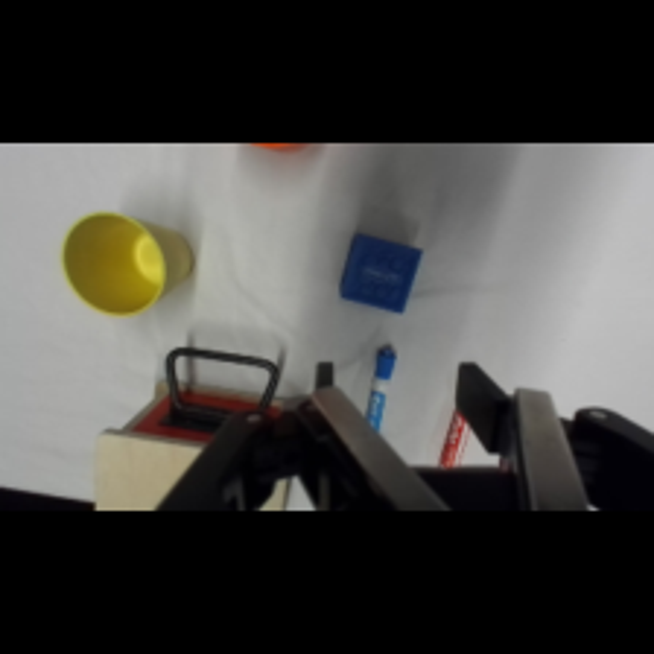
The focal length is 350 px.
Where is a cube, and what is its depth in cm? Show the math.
Position in the image: (381, 272)
Edges: (345, 263), (412, 283)
Span in the image = √((412 − 345)² + (283 − 263)²) = 70 px
Actual span ≈ 5.7 cm
Distance = focal length × actual span / span in the image = 350 × 5.7 / 70 = 28.5 cm
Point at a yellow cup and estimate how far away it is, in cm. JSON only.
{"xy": [121, 264], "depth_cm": 32.1}
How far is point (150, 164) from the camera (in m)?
0.32
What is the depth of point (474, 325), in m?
0.35
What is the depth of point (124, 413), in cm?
38.5
